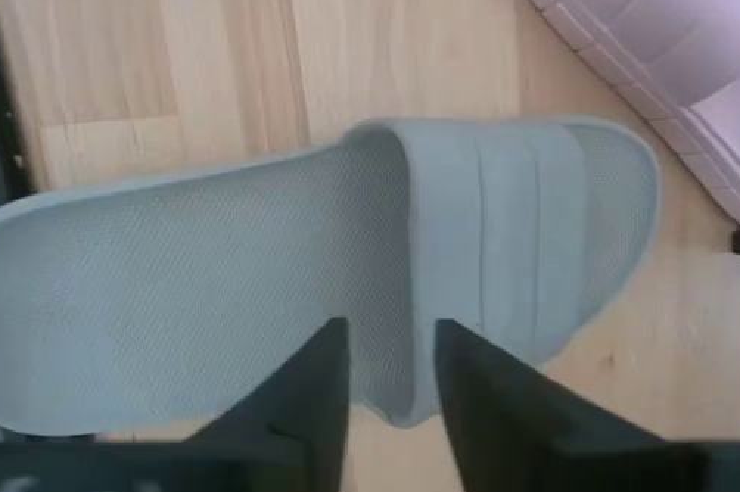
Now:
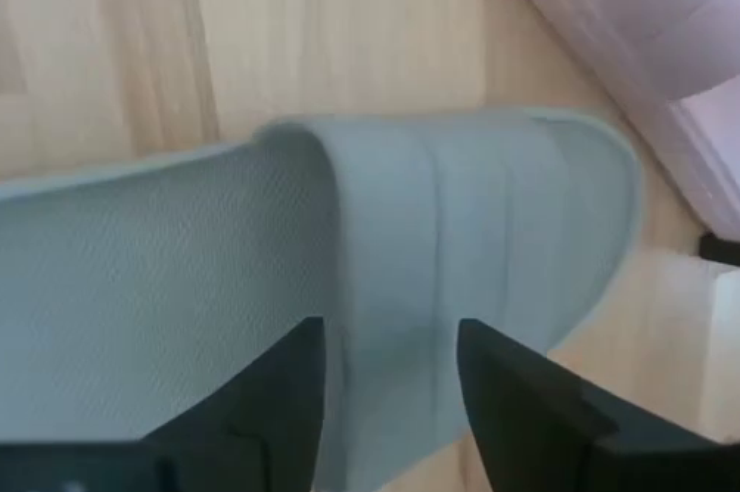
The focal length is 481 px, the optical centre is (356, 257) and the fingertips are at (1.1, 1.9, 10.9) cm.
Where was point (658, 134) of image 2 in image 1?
[678, 138]
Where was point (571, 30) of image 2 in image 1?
[592, 51]
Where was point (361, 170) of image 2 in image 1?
[428, 163]
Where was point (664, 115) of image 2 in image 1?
[681, 121]
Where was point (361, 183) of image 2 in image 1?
[427, 174]
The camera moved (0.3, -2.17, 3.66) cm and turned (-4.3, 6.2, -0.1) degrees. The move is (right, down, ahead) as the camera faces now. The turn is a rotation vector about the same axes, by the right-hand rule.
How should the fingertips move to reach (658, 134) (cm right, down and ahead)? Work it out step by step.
Same point in image 1: (678, 138)
Lens distortion: small
With the camera's turn undone = (678, 138) rotated by (4.3, -6.2, 0.1) degrees = (613, 108)
Disparity in x = 613 − 658 = -45 px
Pixels from centre = 613 − 356 = 257 px
Depth = (focal length × move right − pixels from centre × move ahead) ÷ disparity = (481 × 0.3 − 257 × 3.66) ÷ (-45) = (144.3 − 940.62) ÷ (-45) = -796.32 ÷ (-45) = 17.7 cm
Right of the camera = (x − centre x) × depth ÷ focal length = (658 − 356) × 17.7 ÷ 481 = 11.1 cm
Down from the camera = (y − centre y) × depth ÷ focal length = (134 − 257) × 17.7 ÷ 481 = -4.5 cm
Offset = (right, down, depth) − fingertips = (11.1, -4.5, 17.7) − (1.1, 1.9, 10.9) = (10.0, -6.4, 6.8) cm
Between the fingers? no
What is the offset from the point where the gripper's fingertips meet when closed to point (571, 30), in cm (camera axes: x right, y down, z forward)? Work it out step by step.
Same point in image 1: (592, 51)
Lens distortion: small
With the camera's turn undone = (592, 51) rotated by (4.3, -6.2, 0.1) degrees = (538, 18)
Disparity in x = 538 − 571 = -33 px
Pixels from centre = 538 − 356 = 182 px
Depth = (focal length × move right − pixels from centre × move ahead) ÷ disparity = (481 × 0.3 − 182 × 3.66) ÷ (-33) = (144.3 − 666.12) ÷ (-33) = -521.82 ÷ (-33) = 15.8 cm
Right of the camera = (x − centre x) × depth ÷ focal length = (571 − 356) × 15.8 ÷ 481 = 7.1 cm
Down from the camera = (y − centre y) × depth ÷ focal length = (30 − 257) × 15.8 ÷ 481 = -7.5 cm
Offset = (right, down, depth) − fingertips = (7.1, -7.5, 15.8) − (1.1, 1.9, 10.9) = (6.0, -9.4, 4.9) cm
Between the fingers? no
